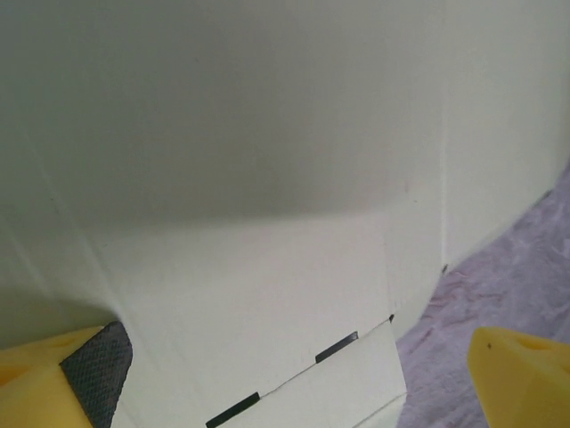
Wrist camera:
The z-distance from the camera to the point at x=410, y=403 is 225 millimeters.
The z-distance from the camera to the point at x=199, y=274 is 107 millimeters.
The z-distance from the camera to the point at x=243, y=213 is 110 millimeters.
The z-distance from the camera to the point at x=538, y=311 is 341 millimeters.
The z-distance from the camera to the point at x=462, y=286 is 223 millimeters.
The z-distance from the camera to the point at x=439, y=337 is 224 millimeters.
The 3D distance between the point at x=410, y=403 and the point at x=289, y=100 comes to 211 millimeters.
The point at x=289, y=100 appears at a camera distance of 110 millimeters.
